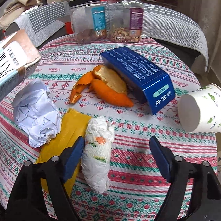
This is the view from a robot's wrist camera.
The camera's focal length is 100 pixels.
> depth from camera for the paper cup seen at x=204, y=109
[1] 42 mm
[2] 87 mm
[2] 87 mm
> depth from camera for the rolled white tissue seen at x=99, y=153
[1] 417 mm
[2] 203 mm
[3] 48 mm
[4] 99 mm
[4] 99 mm
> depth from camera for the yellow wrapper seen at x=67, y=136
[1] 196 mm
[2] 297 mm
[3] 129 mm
[3] 129 mm
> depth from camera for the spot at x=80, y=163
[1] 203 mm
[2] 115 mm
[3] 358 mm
[2] 115 mm
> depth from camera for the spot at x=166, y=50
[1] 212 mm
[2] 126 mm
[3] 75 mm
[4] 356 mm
[1] 212 mm
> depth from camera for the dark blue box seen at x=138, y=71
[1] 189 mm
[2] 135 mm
[2] 135 mm
